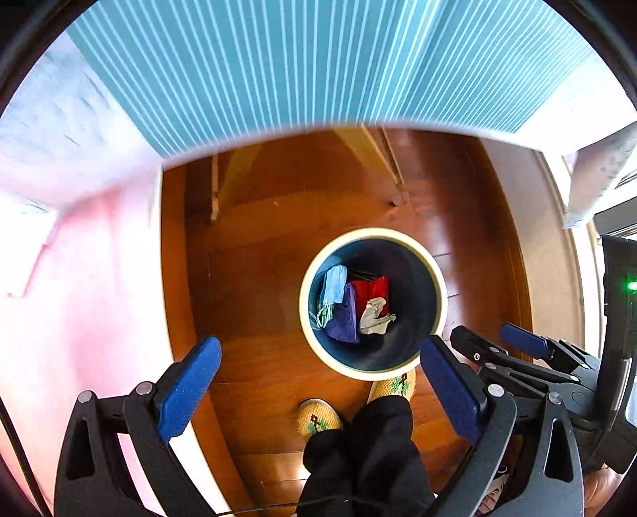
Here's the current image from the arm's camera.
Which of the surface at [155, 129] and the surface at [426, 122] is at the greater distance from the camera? The more distant is the surface at [426, 122].
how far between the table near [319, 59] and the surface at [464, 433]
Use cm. ~14.5 cm
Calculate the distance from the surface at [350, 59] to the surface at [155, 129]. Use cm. Close to 9.2 cm.
